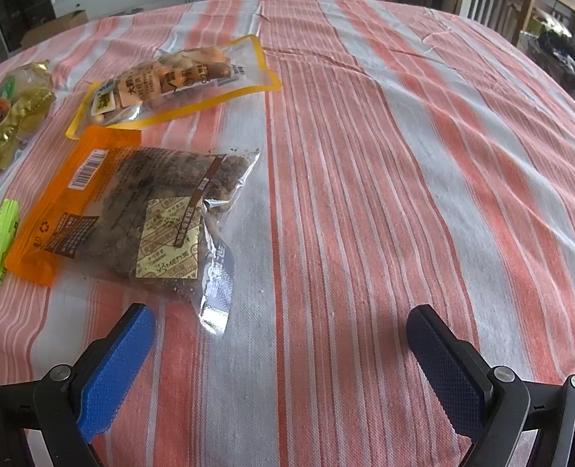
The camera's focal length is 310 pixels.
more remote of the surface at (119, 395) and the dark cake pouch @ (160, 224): The dark cake pouch @ (160, 224)
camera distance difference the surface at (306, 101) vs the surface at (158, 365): 9.8 cm
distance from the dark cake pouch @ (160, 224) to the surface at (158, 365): 5.9 cm
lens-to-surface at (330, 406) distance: 10.1 cm
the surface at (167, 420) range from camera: 9.5 cm
